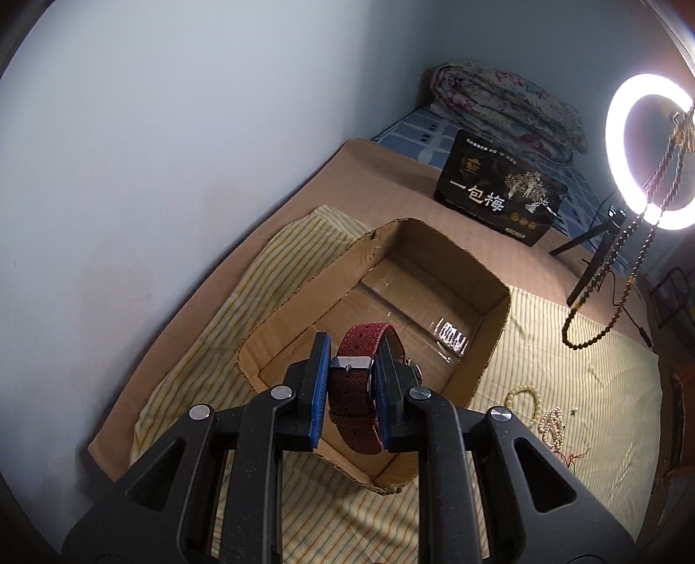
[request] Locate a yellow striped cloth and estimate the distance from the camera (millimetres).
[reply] [560, 347], 303 millimetres
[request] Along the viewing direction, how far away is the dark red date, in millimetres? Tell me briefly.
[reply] I don't see the dark red date anywhere in the frame.
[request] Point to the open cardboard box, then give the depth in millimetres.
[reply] [278, 313], 222 millimetres
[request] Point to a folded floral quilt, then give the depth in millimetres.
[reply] [504, 103], 776 millimetres
